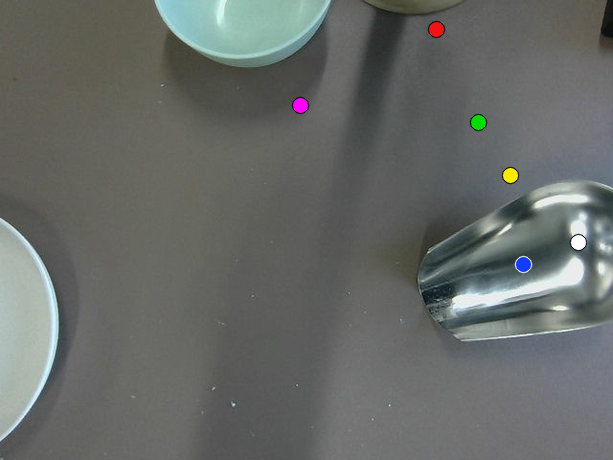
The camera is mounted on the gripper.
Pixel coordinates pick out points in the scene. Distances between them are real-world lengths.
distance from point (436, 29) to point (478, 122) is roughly 0.084 meters
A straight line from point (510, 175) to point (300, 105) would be 0.174 meters long.
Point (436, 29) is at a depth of 0.359 meters.
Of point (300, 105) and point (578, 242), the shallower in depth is point (578, 242).
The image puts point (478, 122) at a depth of 0.349 meters.
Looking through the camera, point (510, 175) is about 0.343 meters away.
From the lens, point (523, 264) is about 0.322 meters away.
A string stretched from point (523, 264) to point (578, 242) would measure 0.039 meters.
